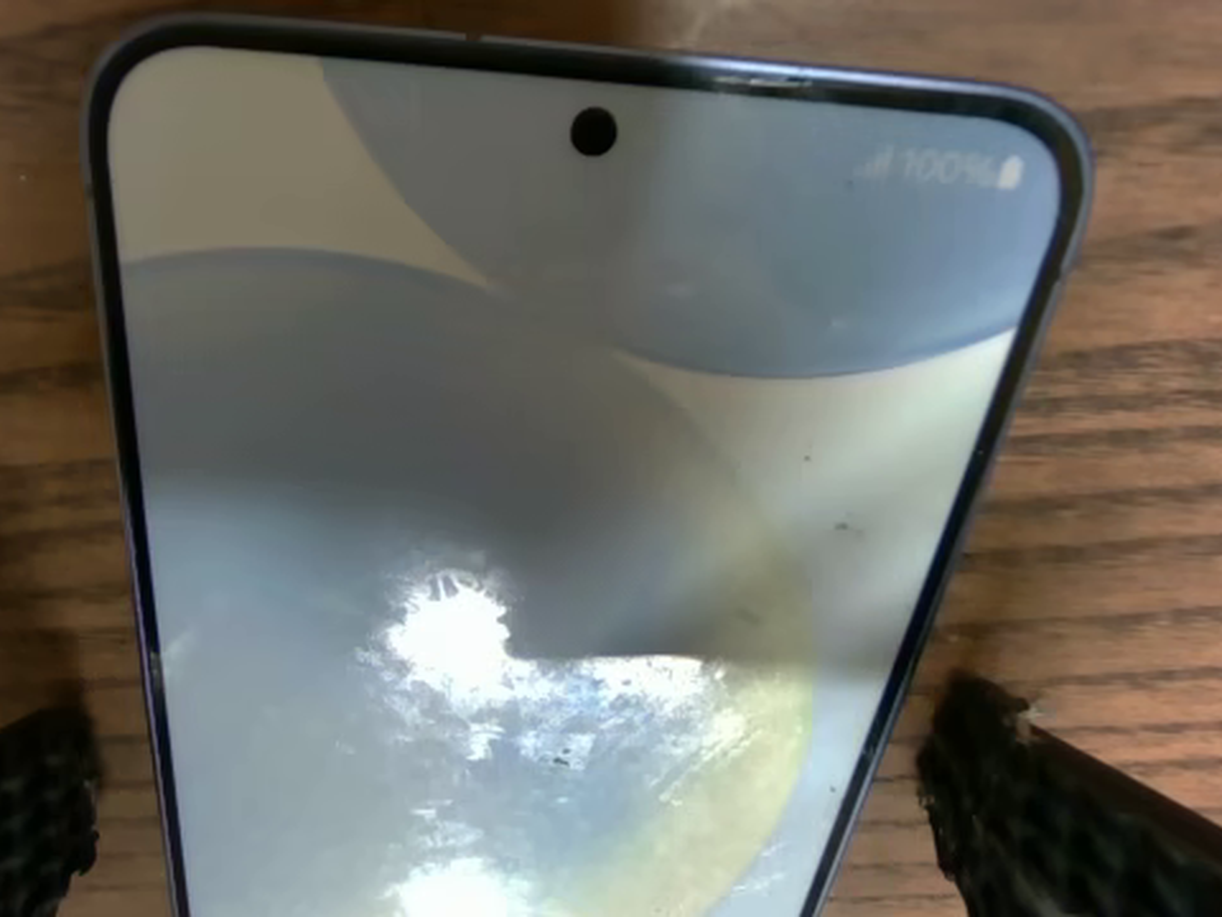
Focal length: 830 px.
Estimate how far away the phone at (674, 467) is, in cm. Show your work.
True size ~ 7.6 cm
Edge pixels: (120, 467), (986, 467)
Size in the image = 986 - 120 = 866 px
Distance from the camera = focal length * true size / size in the image = 830 * 7.6 / 866 = 7.3 cm
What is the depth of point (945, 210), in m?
0.062
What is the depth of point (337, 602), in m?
0.079
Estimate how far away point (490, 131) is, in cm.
6.1
